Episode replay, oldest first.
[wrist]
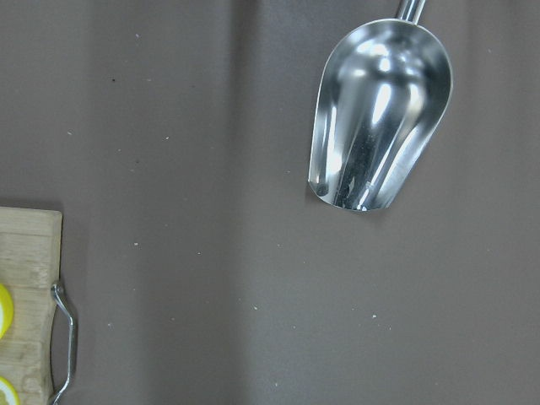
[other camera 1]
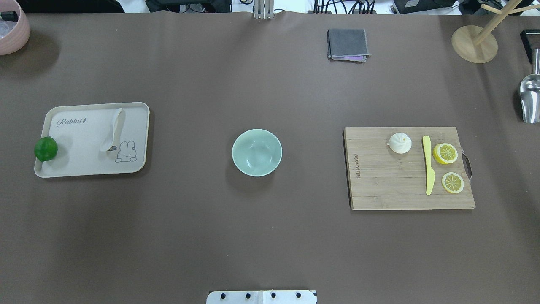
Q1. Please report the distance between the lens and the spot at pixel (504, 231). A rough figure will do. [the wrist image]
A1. Roughly 33 cm

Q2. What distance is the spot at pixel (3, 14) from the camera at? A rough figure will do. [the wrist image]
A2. Roughly 34 cm

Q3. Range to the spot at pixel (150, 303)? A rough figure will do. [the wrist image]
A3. Roughly 34 cm

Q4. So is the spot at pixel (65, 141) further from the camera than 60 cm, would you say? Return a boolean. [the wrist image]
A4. False

